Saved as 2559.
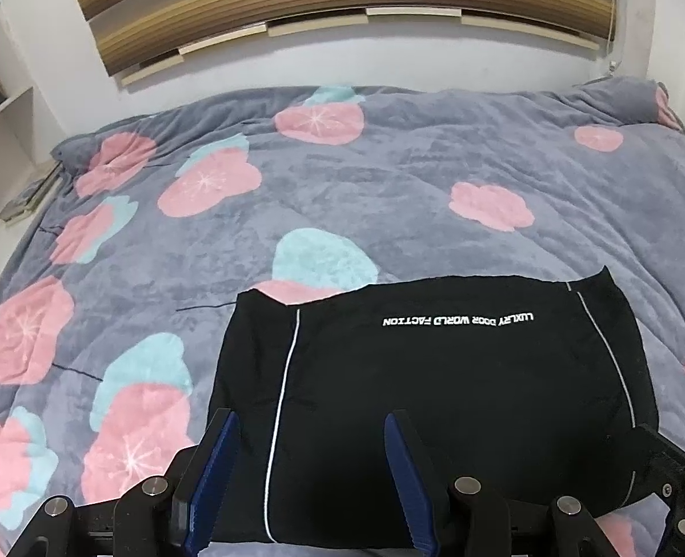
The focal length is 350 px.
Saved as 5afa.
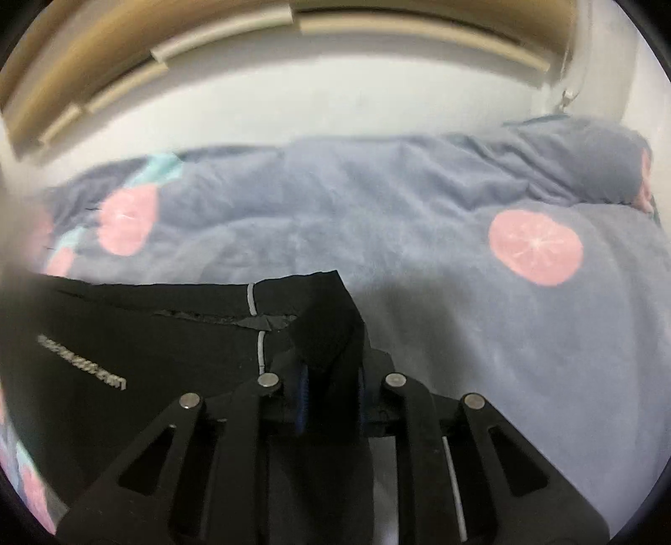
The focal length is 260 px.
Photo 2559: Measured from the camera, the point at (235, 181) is 27.8in away.
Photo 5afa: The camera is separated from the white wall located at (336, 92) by 13.6in.
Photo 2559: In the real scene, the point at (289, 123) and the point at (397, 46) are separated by 14.3in, point to point.
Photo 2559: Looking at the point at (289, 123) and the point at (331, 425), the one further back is the point at (289, 123).
